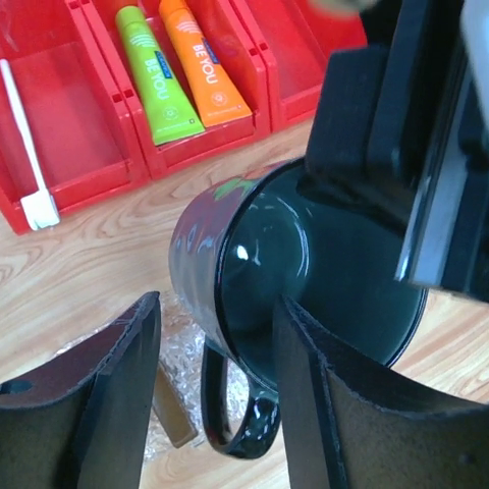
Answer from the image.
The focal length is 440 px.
Can you tell me the distance from the gripper's fingers to the dark mug? In millimetres, please. Leave out the unit.
73
To get my fingers lined up with the green tube, which way and how far do I move sideways? In millimetres, please.
41 to the left
From the fingertips, how far forward (along the gripper axis) is the green tube? In millimetres, please. Leave out the unit.
251
